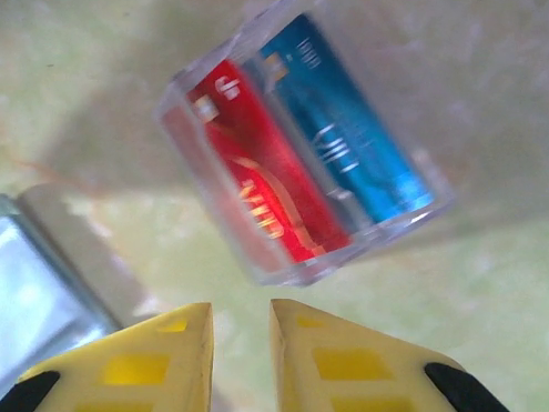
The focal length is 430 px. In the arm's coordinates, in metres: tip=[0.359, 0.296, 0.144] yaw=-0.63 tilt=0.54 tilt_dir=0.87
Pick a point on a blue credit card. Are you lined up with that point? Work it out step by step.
Blue credit card: pixel (315, 90)
Going straight down, the gripper lands at: (230, 252)
Gap right in the picture ≈ 0.035 m
Gap up in the picture ≈ 0.070 m
Picture right, in the arm's axes = (cos(yaw), sin(yaw)) = (cos(-0.63), sin(-0.63)) = (0.808, -0.589)
Picture up, in the arm's axes = (-sin(yaw), cos(yaw)) = (0.589, 0.808)
Move = gap right × picture right + gap up × picture up = 0.035 × (0.808, -0.589) + 0.070 × (0.589, 0.808) = (0.070, 0.036) m
Target = tip + move = (0.359, 0.296) + (0.070, 0.036) = (0.429, 0.332) m
Distance to move = √(0.070² + 0.036²) = 0.079 m
Lined up (within 0.02 m)? 0.079 ≥ 0.02, so no
